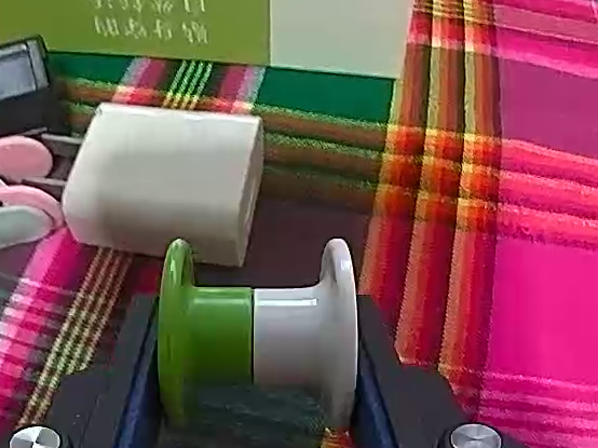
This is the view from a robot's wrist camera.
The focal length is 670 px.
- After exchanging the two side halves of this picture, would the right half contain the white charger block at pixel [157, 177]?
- Yes
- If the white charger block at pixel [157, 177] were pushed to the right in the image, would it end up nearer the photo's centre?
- Yes
